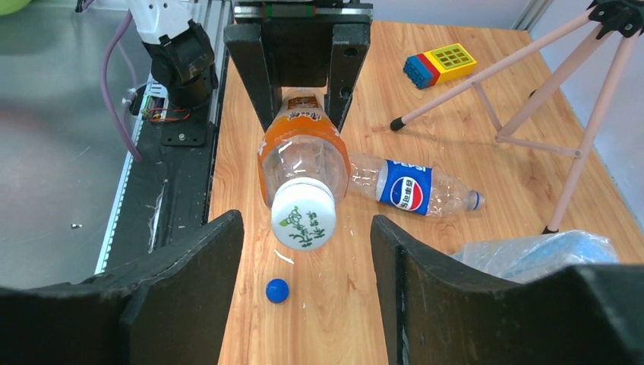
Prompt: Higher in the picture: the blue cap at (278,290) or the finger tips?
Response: The finger tips.

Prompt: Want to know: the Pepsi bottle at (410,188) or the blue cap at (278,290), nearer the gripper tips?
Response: The blue cap.

